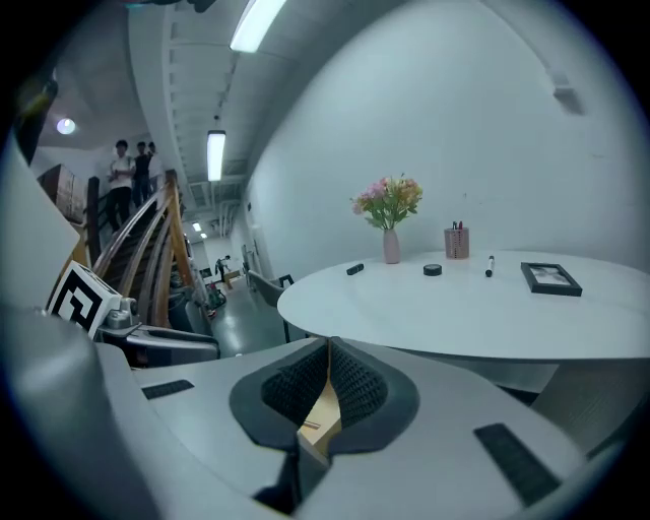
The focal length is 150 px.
Which is further off, point (434, 188) or point (246, 149)?

Point (246, 149) is more distant.

Not the pixel distance, the real one: how far is point (444, 352) from point (371, 164)?

Around 89.0 cm.

Compared with point (444, 352), is point (346, 245) farther from the camera? (Y/N)

Y

Compute the depth of point (371, 164) in camera coordinates.

Roughly 75.8 cm from the viewpoint.

Q: distance between point (246, 149) and point (439, 147)?

Roughly 311.3 cm in a straight line.

Compute the depth of point (279, 332) in camera coordinates.

It's 173.7 cm away.

